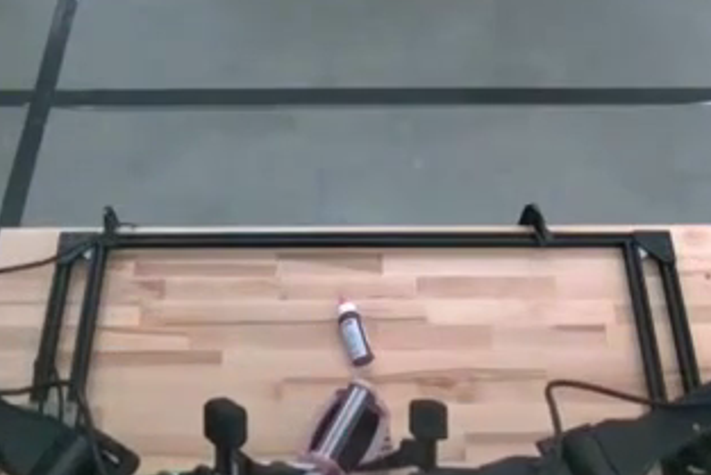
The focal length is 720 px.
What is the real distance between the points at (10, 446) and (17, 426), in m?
0.019
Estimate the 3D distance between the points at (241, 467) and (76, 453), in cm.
15.6
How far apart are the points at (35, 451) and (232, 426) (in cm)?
17.2
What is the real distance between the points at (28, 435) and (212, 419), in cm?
16.2
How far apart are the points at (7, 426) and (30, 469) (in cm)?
4.6
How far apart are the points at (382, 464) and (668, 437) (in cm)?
26.6
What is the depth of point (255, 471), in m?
0.698
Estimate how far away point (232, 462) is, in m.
0.697
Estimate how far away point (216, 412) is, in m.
0.686
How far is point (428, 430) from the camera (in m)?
0.699
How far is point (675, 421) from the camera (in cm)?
64.7
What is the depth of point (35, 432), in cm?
63.2
